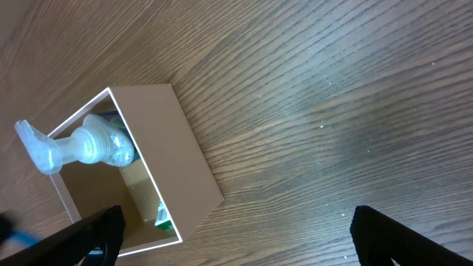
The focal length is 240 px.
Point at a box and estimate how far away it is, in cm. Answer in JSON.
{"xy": [168, 177], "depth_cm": 27.4}
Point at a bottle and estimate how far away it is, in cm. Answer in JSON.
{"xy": [97, 143], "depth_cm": 25.5}
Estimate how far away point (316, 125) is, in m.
0.276
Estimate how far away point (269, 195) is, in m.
0.319
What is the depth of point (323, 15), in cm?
25.0
